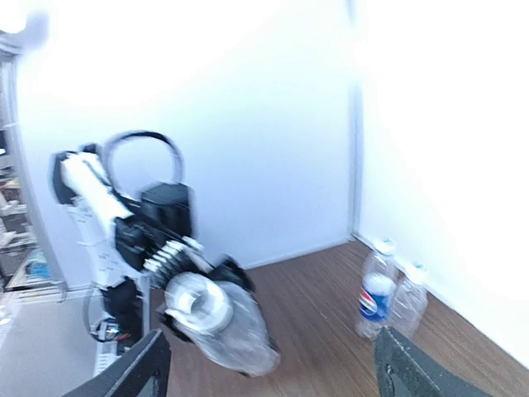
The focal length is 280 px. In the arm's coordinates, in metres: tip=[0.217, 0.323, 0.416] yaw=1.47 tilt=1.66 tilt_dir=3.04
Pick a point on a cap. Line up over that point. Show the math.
Cap: pixel (384, 246)
Where the gripper would land: below the image
Error right in the image ≈ 0.191 m
Error up in the image ≈ 0.335 m
Image right, in the arm's axes = (cos(yaw), sin(yaw)) = (cos(1.47), sin(1.47)) = (0.101, 0.995)
Image up, in the arm's axes = (-sin(yaw), cos(yaw)) = (-0.995, 0.101)
Move = error right × image right + error up × image up = 0.191 × (0.101, 0.995) + 0.335 × (-0.995, 0.101) = (-0.314, 0.224) m
Target = tip + move = (0.217, 0.323) + (-0.314, 0.224) = (-0.097, 0.547) m
Length of the move = √((-0.314)² + 0.224²) = 0.386 m
Lined up to begin with (within 0.02 m)? 0.386 ≥ 0.02, so no
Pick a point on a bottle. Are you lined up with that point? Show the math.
Bottle: pixel (378, 266)
Where the gripper would land: below the image
Error right in the image ≈ 0.186 m
Error up in the image ≈ 0.337 m
Image right, in the arm's axes = (cos(yaw), sin(yaw)) = (cos(1.47), sin(1.47)) = (0.101, 0.995)
Image up, in the arm's axes = (-sin(yaw), cos(yaw)) = (-0.995, 0.101)
Move = error right × image right + error up × image up = 0.186 × (0.101, 0.995) + 0.337 × (-0.995, 0.101) = (-0.317, 0.219) m
Target = tip + move = (0.217, 0.323) + (-0.317, 0.219) = (-0.100, 0.542) m
Length of the move = √((-0.317)² + 0.219²) = 0.385 m
Lined up (within 0.02 m)? 0.385 ≥ 0.02, so no
